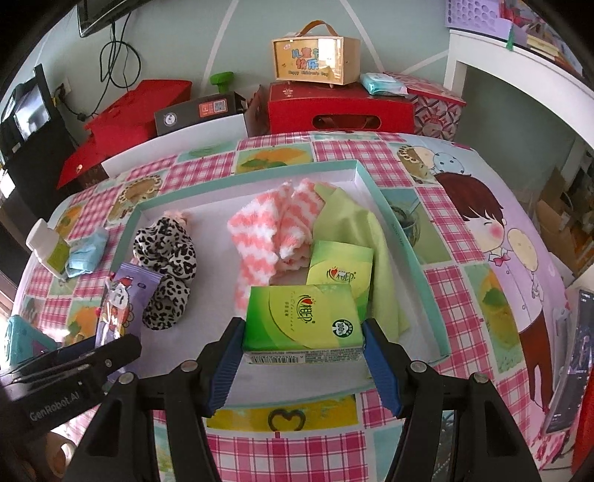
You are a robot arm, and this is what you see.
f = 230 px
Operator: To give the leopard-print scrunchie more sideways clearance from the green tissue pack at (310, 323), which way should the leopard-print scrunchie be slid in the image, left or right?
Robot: left
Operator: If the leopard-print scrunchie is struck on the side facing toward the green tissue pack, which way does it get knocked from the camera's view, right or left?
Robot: left
